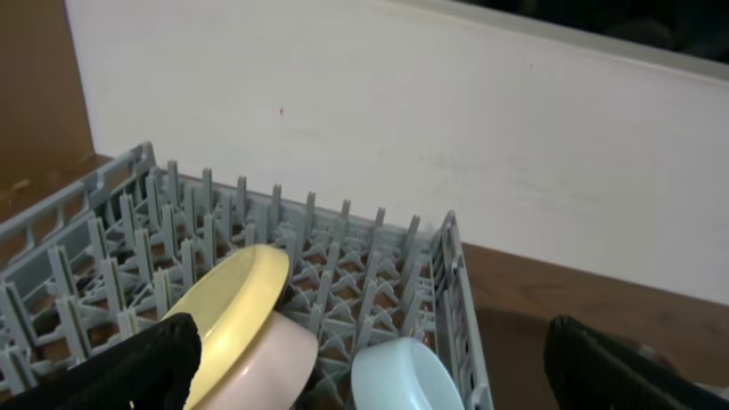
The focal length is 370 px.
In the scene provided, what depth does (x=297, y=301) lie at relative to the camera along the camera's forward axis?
0.47 meters

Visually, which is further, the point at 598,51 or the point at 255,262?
the point at 598,51

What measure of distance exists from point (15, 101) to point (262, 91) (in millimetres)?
346

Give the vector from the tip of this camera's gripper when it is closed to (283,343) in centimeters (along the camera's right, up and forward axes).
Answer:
(-6.5, -7.5, 19.5)

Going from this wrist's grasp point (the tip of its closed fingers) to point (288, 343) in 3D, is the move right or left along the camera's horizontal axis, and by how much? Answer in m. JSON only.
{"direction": "left", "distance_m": 0.061}

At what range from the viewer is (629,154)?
22.62 inches

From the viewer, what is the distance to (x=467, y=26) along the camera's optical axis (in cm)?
52.3

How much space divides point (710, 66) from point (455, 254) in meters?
0.47

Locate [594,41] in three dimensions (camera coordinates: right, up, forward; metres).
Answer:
(0.327, 0.237, 0.528)

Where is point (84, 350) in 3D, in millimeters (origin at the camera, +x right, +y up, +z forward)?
(-272, -140, 353)

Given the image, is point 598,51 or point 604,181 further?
point 604,181

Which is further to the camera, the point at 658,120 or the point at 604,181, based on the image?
the point at 604,181

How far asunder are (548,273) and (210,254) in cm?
56.1

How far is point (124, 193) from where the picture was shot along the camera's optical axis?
526 mm

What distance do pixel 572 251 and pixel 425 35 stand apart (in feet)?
1.50

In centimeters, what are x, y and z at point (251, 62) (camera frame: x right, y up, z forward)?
(-18.3, 22.7, 58.1)

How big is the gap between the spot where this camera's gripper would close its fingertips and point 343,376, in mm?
336

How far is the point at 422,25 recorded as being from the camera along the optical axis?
52.9 centimetres

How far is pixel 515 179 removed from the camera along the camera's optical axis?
61.8cm

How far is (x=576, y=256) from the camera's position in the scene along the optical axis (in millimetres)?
673

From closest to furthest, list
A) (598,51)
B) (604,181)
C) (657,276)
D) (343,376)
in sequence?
(343,376), (598,51), (604,181), (657,276)

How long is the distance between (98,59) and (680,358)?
3.369ft

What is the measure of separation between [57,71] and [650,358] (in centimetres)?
99.2

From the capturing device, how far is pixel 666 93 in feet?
1.74

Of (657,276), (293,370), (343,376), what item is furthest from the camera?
(657,276)

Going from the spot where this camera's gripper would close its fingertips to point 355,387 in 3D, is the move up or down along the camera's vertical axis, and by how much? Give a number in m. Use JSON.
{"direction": "down", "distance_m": 0.113}

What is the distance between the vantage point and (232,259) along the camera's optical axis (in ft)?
1.18
